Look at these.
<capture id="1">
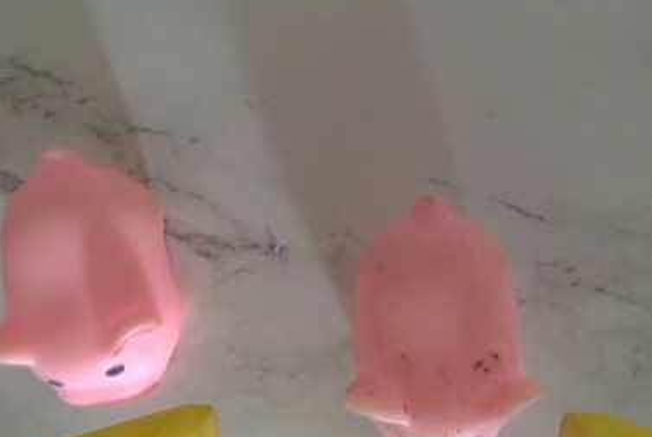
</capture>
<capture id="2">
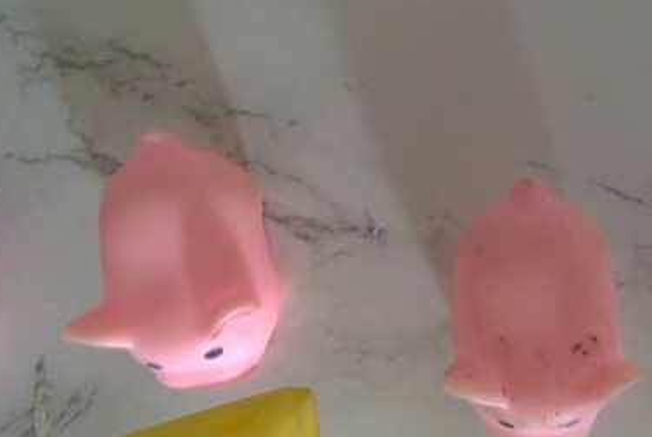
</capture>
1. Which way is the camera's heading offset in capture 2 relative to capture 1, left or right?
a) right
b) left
b
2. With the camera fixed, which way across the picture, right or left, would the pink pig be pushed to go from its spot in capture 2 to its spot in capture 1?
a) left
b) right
a
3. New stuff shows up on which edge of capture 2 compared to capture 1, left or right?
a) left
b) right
a
